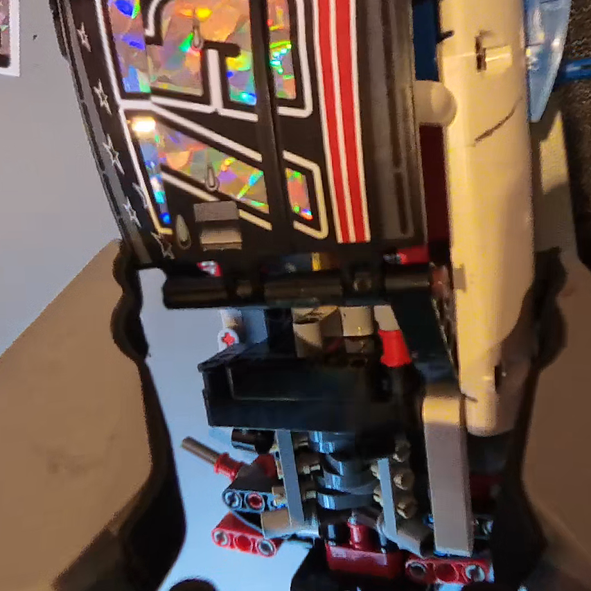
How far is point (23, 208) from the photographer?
223mm

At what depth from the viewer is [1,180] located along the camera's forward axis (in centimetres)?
22.4

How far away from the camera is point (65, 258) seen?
0.221 metres

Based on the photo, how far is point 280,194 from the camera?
0.335 ft

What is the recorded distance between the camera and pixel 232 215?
0.352 ft

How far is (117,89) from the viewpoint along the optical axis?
11.2 centimetres

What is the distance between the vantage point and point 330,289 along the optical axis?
0.107 metres
